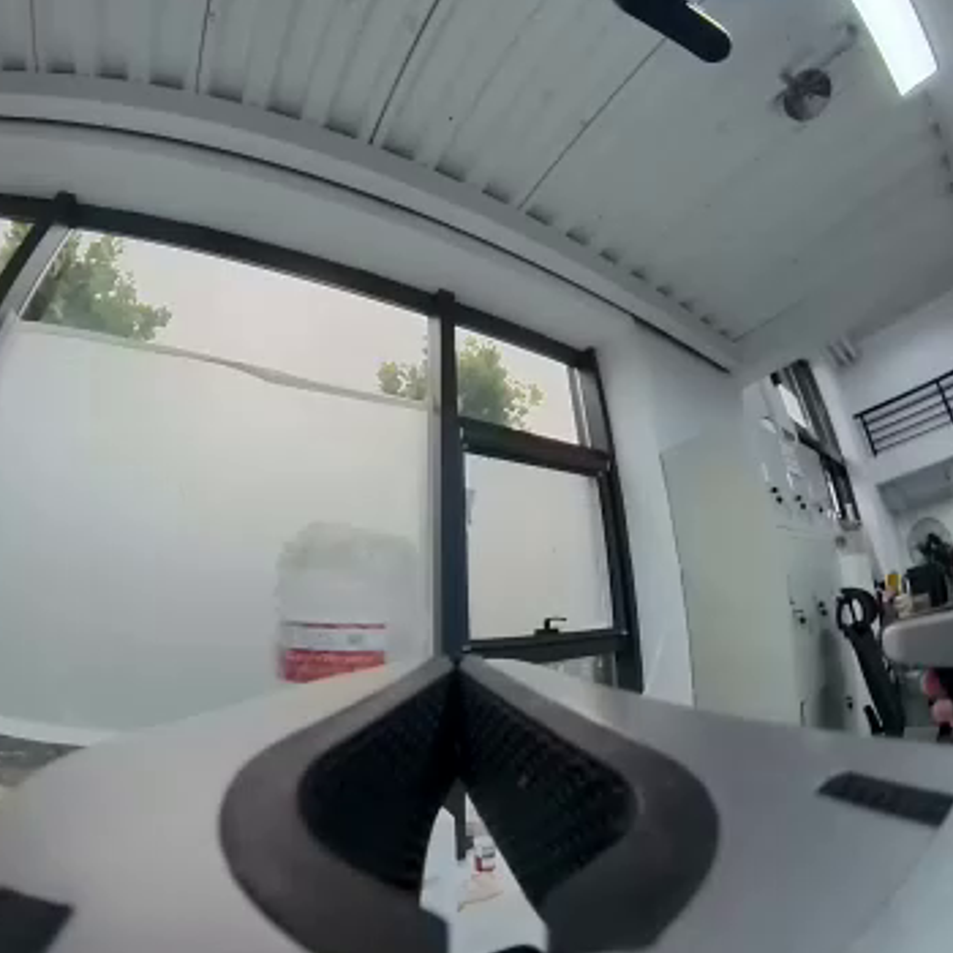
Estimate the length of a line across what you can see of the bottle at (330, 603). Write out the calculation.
True span ~ 25.4 cm
Endpoints: (276, 603), (423, 603)
Span in pixels = 423 - 276 = 147 px
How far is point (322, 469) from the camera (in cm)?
135.9
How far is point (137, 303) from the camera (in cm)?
123.3
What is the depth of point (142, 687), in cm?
90.6
